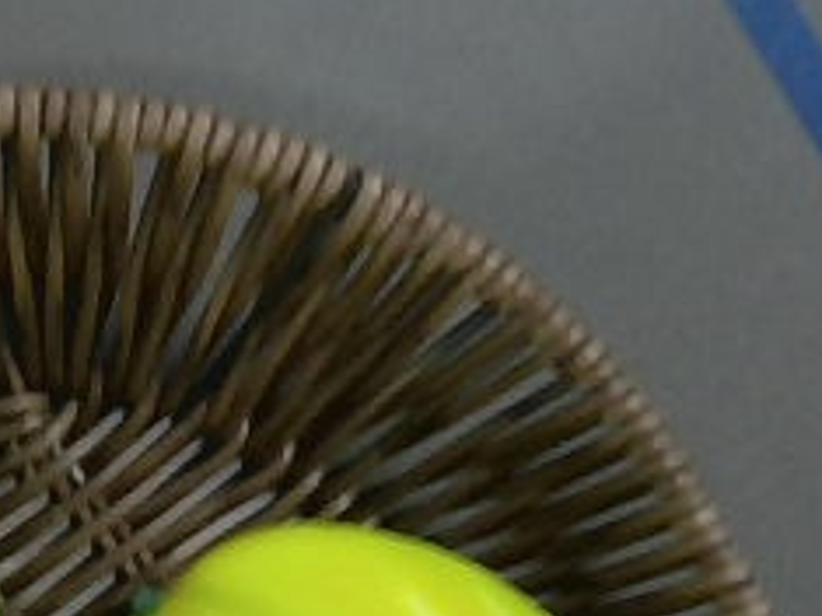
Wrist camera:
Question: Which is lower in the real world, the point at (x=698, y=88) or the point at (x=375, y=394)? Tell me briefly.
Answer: The point at (x=698, y=88) is lower.

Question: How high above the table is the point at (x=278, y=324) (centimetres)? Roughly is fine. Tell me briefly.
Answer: Its height is 2 cm.

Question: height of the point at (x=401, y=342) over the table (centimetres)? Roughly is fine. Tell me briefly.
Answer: Its height is 3 cm.

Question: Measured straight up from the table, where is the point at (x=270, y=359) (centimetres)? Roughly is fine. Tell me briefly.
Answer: Its height is 2 cm.

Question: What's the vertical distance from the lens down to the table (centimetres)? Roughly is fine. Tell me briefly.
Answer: The camera is at 25 cm.

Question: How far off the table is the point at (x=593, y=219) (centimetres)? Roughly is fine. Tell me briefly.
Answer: Its height is 0 cm.

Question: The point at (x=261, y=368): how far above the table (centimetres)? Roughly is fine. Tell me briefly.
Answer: Its height is 2 cm.

